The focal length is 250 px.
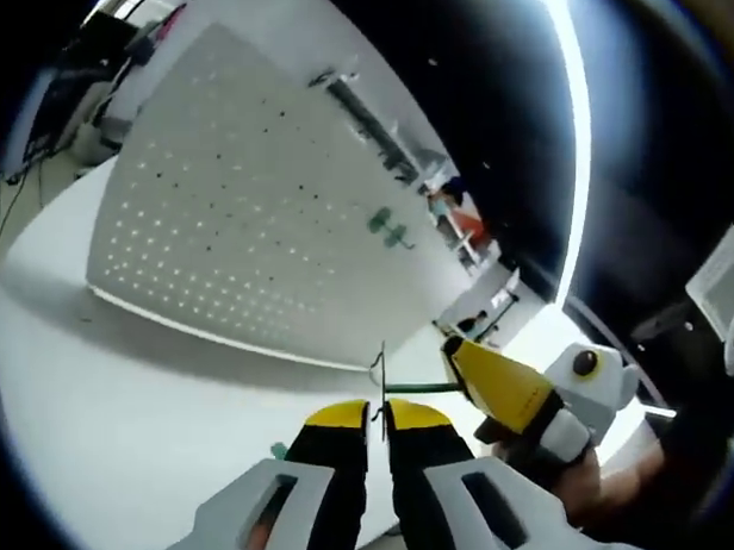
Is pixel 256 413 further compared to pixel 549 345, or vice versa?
pixel 549 345

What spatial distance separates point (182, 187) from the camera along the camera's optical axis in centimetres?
21.1

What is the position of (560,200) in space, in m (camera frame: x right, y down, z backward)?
(2.375, -0.940, -2.353)

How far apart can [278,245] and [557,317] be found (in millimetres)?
5804

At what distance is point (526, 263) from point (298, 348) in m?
5.184

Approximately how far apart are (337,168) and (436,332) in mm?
1834

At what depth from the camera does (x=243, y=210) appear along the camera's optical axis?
26.6cm

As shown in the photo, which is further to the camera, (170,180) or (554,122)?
(554,122)

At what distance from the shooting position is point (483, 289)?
523.0cm

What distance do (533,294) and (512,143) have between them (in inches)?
151.30

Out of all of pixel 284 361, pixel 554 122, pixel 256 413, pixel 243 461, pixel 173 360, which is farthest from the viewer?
pixel 554 122

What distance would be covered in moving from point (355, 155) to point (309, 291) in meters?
0.215

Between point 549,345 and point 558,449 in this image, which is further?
point 549,345

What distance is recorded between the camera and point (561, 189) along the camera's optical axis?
7.186ft

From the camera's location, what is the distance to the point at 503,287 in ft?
6.633

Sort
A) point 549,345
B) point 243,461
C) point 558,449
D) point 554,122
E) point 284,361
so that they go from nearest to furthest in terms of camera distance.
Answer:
point 558,449 < point 243,461 < point 284,361 < point 554,122 < point 549,345

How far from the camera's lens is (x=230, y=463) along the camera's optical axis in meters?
0.210

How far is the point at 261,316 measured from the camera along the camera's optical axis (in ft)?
1.235

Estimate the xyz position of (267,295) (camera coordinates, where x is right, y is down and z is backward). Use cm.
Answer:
(-14.9, 3.0, -35.8)

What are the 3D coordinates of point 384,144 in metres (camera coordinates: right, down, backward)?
(0.193, -1.535, -2.699)

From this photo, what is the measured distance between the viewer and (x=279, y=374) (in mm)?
417

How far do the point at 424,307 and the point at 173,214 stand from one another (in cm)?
53.8

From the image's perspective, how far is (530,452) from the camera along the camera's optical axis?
0.078 m
